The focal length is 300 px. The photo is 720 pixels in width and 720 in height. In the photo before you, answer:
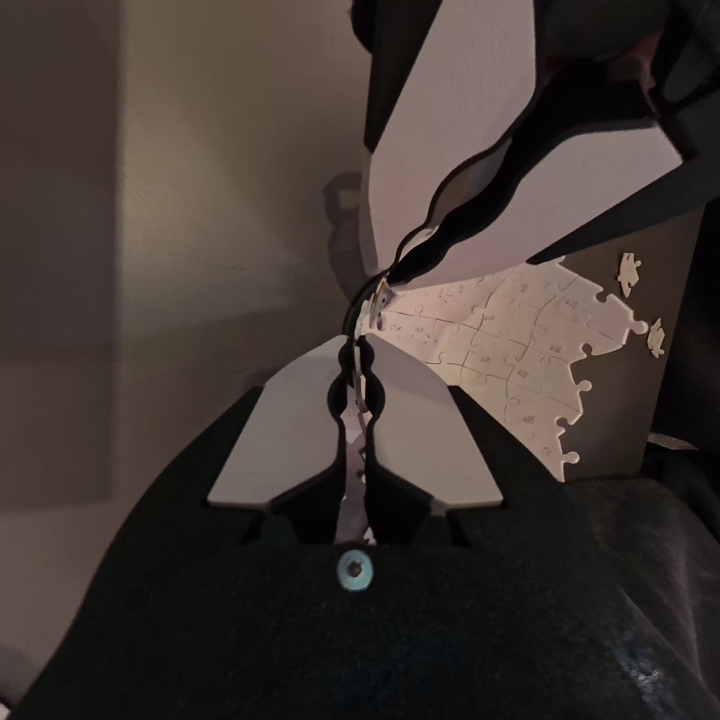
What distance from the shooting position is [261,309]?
0.152 meters

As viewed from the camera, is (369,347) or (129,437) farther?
(129,437)

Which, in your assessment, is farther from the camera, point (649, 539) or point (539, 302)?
point (649, 539)

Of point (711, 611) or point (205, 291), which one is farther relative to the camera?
point (711, 611)

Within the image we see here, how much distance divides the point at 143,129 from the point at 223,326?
84 millimetres

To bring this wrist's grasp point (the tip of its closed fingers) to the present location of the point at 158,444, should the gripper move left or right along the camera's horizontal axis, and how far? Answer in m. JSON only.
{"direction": "left", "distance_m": 0.093}

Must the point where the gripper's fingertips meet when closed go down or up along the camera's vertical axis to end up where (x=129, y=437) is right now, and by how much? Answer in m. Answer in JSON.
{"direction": "down", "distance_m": 0.045}

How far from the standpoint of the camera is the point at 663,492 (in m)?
0.273

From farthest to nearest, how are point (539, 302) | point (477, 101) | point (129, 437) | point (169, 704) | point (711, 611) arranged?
point (711, 611)
point (539, 302)
point (129, 437)
point (477, 101)
point (169, 704)

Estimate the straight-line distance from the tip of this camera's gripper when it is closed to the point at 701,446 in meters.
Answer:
0.428

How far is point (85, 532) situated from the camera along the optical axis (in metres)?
0.135

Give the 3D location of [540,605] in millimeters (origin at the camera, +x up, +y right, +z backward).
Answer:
(-37, 27, -45)

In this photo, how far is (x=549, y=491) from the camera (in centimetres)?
6.5

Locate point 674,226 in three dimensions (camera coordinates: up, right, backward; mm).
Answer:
(133, 315, -303)

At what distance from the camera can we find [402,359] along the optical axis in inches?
4.23

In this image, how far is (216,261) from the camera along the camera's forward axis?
0.463 feet

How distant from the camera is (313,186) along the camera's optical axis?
154mm

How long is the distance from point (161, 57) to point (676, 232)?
1.448ft

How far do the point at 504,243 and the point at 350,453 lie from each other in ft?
0.463

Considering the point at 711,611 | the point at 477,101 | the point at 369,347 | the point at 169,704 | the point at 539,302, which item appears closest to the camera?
the point at 169,704

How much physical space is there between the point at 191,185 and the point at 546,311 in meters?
0.184

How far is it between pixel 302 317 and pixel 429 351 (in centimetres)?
8.1

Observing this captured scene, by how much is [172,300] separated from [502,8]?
14.2 centimetres

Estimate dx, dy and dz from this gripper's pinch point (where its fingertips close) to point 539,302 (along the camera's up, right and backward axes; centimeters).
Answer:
(2.2, 9.9, -2.1)

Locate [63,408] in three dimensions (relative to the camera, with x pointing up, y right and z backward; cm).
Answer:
(-2.0, -12.3, -12.5)

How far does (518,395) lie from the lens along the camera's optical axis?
0.573ft

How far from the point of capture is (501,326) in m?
0.179
